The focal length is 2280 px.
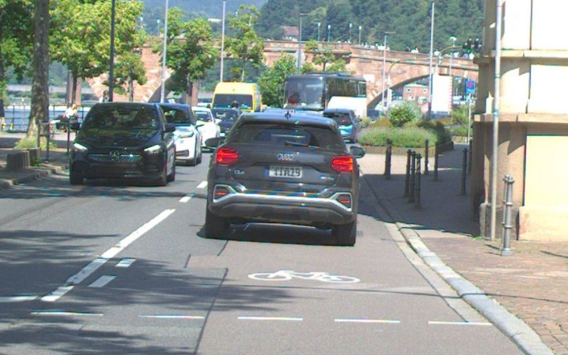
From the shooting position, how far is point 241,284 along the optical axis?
1984 centimetres

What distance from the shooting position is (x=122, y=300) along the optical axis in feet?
58.8

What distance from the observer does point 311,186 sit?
25.5m

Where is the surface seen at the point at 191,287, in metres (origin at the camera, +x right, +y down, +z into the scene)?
(-0.77, 0.91, 19.08)

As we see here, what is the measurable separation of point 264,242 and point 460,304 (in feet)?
27.0

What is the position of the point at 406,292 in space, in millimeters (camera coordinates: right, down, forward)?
(1046, 978, 19592)

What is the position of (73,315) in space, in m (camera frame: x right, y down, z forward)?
(-1.50, 0.98, 16.31)

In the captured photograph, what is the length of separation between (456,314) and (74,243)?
8.52 meters

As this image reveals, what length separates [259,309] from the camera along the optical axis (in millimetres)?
17354

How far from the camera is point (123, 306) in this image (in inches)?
679

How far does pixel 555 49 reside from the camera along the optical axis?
92.7ft

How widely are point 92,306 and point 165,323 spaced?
4.08ft

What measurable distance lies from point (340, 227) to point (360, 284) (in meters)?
5.70

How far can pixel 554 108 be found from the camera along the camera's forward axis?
28.3 meters

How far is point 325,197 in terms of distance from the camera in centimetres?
2537

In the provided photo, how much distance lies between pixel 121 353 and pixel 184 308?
130 inches

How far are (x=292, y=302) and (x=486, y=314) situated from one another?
157cm

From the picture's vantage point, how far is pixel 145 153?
4221cm
